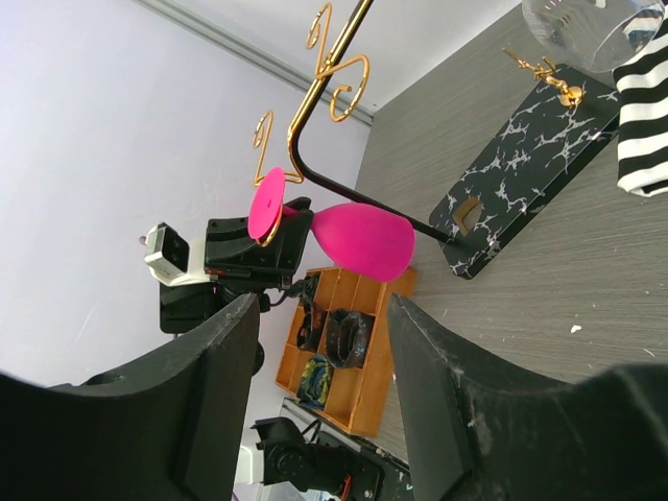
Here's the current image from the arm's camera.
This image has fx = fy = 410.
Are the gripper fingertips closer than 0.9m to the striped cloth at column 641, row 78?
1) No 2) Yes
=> 2
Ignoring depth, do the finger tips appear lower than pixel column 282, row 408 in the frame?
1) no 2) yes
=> 1
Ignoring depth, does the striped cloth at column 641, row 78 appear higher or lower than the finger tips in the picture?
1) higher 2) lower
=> 1
